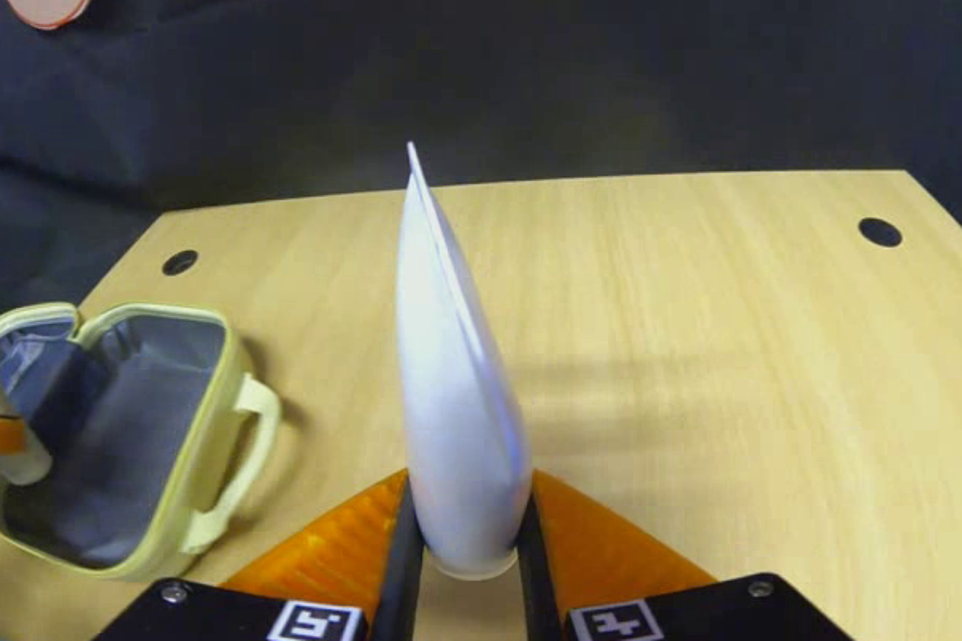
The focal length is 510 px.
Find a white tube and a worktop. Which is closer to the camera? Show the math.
White tube: at (448, 383), depth ≈ 10.2 cm
Worktop: at (742, 383), depth ≈ 33.7 cm
Comparison: 10.2 < 33.7
Closer to the camera: white tube
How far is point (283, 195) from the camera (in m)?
0.639
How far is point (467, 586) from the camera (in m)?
0.252
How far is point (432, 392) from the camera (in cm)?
10.3
